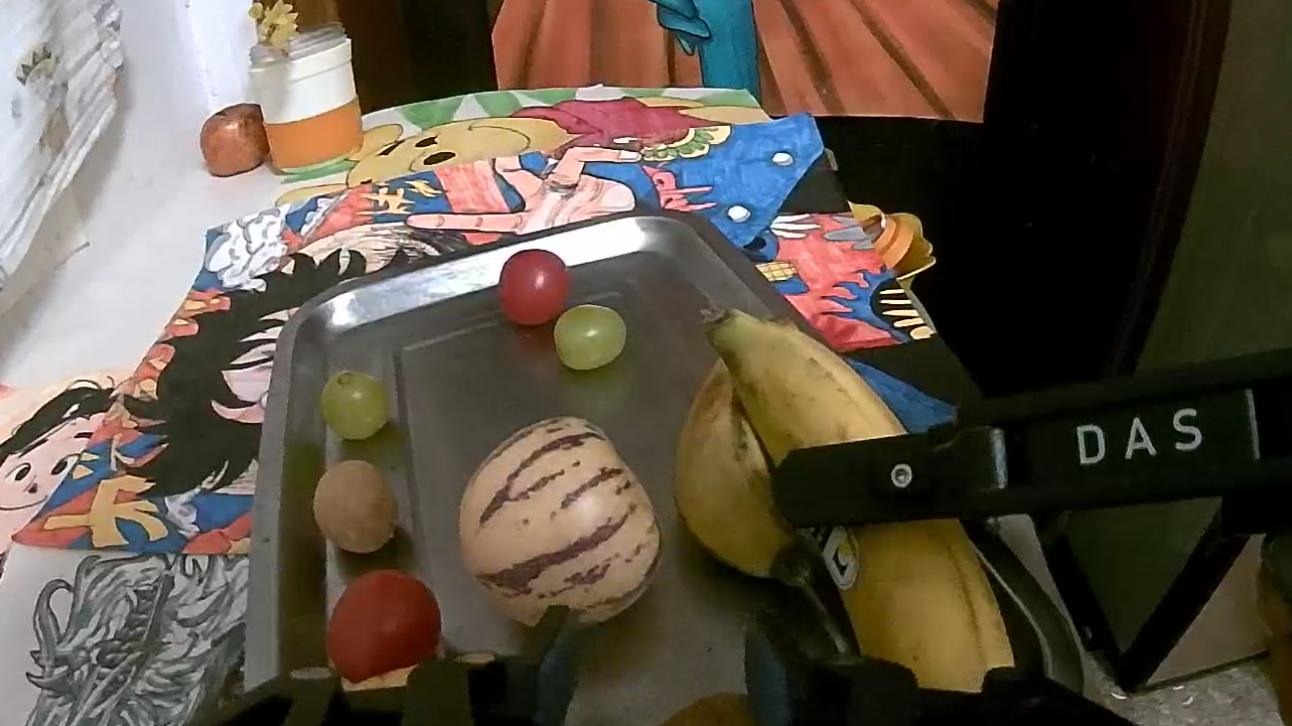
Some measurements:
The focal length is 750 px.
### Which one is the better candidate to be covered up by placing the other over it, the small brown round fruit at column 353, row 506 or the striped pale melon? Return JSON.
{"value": "the small brown round fruit"}

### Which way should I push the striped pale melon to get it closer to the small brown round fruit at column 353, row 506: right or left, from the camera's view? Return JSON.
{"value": "left"}

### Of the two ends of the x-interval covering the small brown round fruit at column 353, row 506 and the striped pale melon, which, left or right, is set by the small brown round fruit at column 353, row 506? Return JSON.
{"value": "left"}

